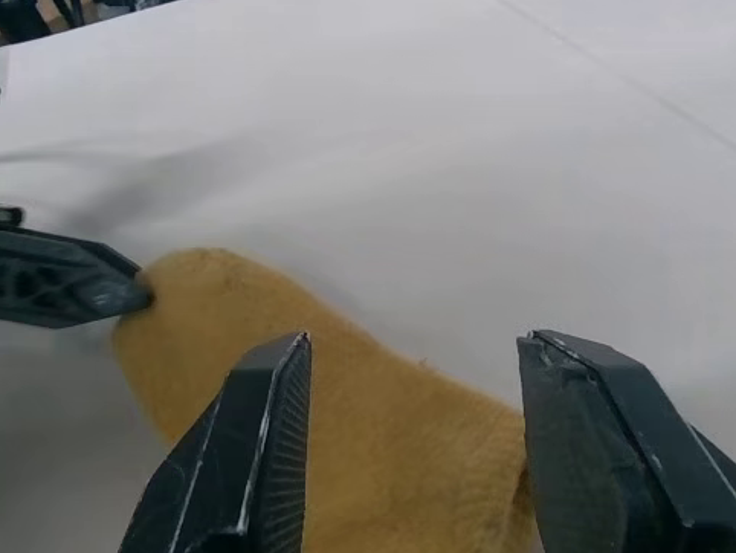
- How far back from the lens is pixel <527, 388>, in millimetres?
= 95
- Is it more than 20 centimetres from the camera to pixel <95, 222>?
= Yes
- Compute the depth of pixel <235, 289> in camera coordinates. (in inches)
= 8.1
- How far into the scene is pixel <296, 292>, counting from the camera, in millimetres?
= 199
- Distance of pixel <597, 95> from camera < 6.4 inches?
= No
